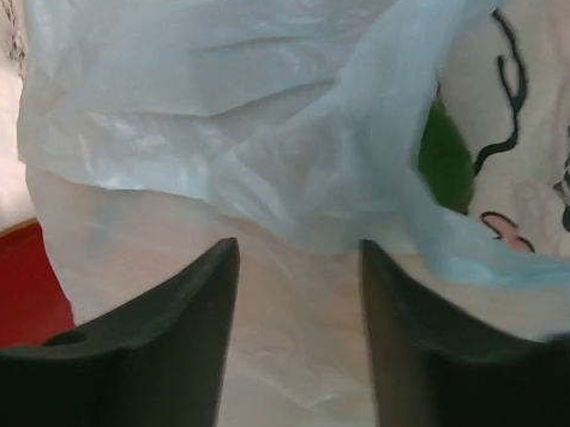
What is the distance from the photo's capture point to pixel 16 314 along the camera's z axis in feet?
1.02

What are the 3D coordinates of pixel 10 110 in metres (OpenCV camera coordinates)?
(-0.160, -0.060, 0.281)

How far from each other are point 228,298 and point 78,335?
0.199ft

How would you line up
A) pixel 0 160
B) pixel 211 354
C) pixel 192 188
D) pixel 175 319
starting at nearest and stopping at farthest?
pixel 175 319
pixel 211 354
pixel 192 188
pixel 0 160

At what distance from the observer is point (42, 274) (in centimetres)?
30.3

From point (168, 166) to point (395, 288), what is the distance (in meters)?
0.09

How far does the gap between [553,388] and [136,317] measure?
2.81 inches

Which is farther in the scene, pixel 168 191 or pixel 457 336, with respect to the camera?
pixel 168 191

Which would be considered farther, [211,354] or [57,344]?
[211,354]

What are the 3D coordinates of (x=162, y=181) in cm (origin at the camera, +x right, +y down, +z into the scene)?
(-4.1, -1.1, 16.1)

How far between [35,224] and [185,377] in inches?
8.64

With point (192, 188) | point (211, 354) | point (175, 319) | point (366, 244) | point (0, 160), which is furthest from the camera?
point (0, 160)

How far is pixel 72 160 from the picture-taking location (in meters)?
0.16

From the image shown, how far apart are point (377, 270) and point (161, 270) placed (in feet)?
0.28

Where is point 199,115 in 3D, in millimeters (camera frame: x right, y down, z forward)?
(-29, -33, 161)

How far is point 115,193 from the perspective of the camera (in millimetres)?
165

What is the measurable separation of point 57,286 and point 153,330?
25.5cm

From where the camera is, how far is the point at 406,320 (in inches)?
3.27

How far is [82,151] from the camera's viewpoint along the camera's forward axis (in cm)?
16.2

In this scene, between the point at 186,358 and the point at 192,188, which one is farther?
the point at 192,188

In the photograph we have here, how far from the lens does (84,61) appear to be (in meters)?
0.16

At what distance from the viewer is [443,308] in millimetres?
89

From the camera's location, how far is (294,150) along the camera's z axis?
0.15 meters
